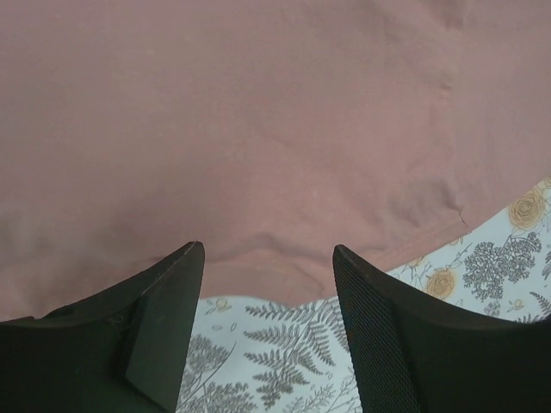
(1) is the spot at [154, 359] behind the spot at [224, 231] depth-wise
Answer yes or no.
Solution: No
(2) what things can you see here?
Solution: a piece of pink fabric, a white surface with a plant and flower print, and two dark gripper fingers.
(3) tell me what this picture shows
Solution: a close view from a gripper with two dark fingers over a dusty-pink cloth lying on a white botanical-patterned surface.
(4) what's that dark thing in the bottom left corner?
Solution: it's one of the gripper's fingers.
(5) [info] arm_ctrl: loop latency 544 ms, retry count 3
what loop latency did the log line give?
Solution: 544 ms
